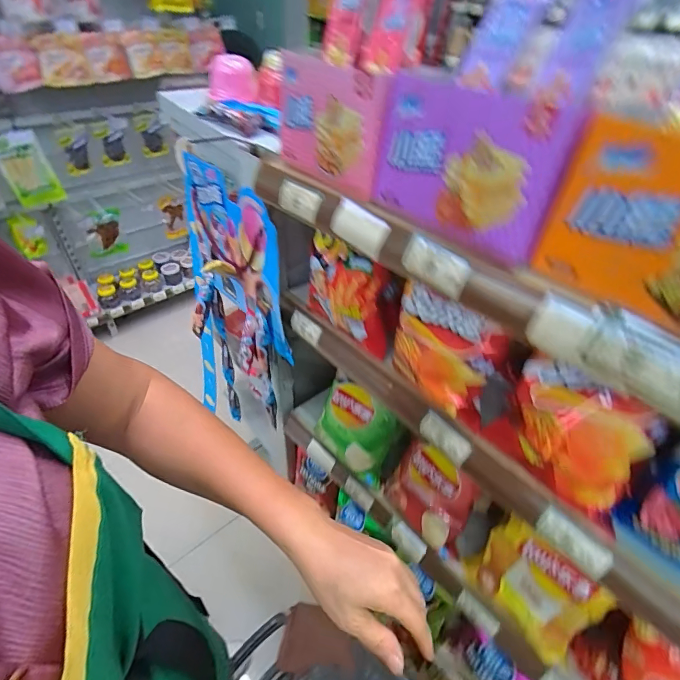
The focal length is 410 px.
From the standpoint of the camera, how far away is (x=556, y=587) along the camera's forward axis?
1.555 ft

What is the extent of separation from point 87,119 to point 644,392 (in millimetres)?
1725

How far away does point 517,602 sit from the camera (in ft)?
1.673

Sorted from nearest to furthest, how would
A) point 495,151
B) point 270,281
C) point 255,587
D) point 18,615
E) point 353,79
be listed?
point 18,615 < point 495,151 < point 353,79 < point 270,281 < point 255,587

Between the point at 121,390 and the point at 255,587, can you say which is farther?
the point at 255,587

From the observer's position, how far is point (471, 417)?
0.455m

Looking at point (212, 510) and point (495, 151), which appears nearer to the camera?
point (495, 151)

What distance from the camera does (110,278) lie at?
65.87 inches

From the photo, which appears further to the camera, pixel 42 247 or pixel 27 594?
pixel 42 247

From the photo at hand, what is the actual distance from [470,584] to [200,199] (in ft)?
2.366

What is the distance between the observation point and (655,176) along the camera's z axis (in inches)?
9.27

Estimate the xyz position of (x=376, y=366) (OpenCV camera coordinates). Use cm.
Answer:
(4.7, 3.4, 51.7)

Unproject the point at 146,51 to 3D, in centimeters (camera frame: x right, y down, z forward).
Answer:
(-63.2, -94.5, 132.7)

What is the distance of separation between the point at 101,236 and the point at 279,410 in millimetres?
1221

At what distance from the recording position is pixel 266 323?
63.2cm

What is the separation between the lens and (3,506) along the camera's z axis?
0.570ft

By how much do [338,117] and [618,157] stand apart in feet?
0.803

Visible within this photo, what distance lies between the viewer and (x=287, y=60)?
401mm

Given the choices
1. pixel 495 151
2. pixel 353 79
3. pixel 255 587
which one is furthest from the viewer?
pixel 255 587

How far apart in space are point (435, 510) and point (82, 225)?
160.4cm

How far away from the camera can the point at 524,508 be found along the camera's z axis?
0.403m

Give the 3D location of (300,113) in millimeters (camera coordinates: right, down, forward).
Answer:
(-41, -235, 421)

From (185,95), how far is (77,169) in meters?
1.104
